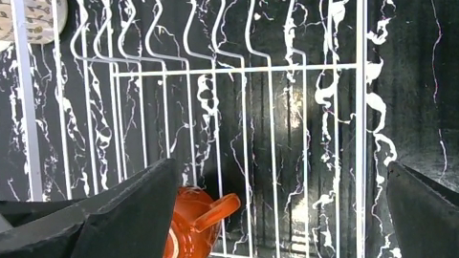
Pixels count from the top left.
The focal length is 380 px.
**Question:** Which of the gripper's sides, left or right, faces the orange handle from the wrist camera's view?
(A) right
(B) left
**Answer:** B

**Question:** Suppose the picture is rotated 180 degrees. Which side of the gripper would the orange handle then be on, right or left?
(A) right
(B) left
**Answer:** A

